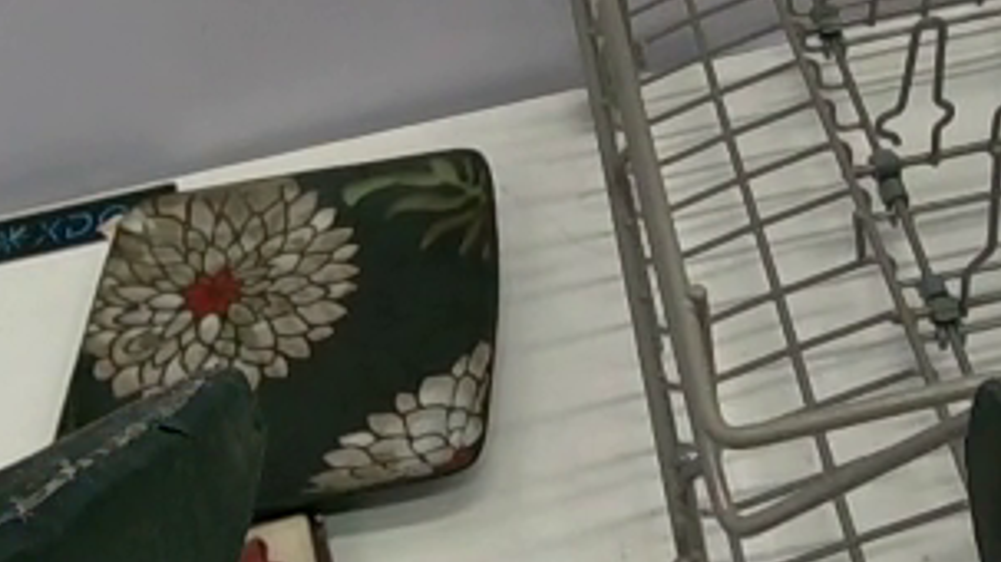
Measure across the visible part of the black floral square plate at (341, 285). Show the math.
True span ≈ 19.5 cm
Edges: (77, 366), (497, 316)
Span in the image = sqrt((497 - 77)^2 + (366 - 316)^2) = 423 px
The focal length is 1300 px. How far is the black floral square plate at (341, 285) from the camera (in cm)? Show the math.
Depth = focal length * true span / span in the image = 1300 * 19.5 / 423 = 59.9 cm
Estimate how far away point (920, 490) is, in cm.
49.4
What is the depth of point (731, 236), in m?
0.590
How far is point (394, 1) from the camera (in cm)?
64.8
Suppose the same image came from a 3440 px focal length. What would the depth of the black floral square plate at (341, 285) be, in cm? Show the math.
Depth = focal length * true span / span in the image = 3440 * 19.5 / 423 = 158.6 cm
